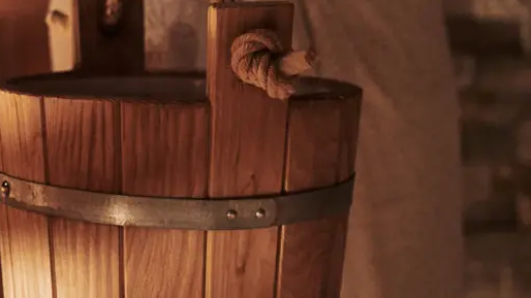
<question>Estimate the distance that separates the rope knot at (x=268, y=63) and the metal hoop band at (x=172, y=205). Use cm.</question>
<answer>12.6 cm</answer>
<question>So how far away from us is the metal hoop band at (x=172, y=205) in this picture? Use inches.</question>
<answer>39.7 in</answer>
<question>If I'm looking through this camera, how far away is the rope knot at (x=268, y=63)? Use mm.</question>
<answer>976 mm</answer>
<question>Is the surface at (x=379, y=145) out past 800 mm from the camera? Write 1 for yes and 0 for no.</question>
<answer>1</answer>
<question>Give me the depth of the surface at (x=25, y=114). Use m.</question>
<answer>1.058 m</answer>
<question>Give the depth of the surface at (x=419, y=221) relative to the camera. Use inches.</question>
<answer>50.8 in</answer>
